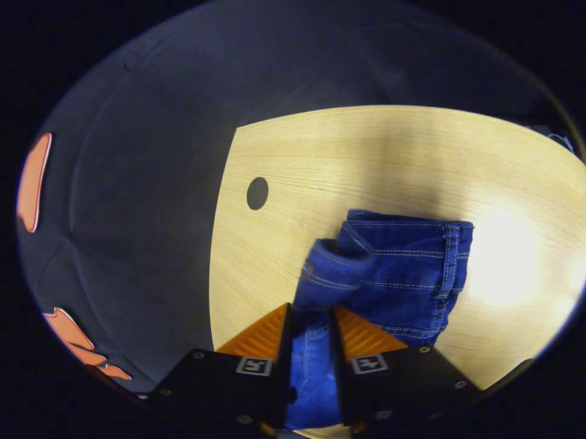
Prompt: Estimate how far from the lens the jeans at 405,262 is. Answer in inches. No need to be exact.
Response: 5 inches

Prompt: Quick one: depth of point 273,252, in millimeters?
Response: 265 millimeters

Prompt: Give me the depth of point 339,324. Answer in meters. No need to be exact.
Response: 0.10 meters

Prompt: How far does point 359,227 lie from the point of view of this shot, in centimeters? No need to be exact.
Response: 16 centimeters

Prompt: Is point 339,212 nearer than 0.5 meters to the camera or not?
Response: yep

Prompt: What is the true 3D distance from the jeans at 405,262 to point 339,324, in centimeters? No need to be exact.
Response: 8 centimeters

